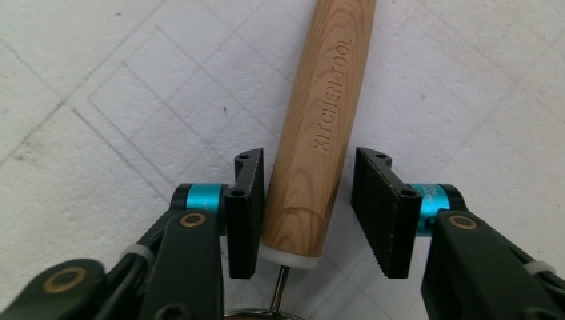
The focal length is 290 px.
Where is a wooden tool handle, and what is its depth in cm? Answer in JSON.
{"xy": [320, 114], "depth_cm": 7.9}
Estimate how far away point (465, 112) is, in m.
0.110
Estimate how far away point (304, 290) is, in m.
0.105
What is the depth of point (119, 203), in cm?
10.9
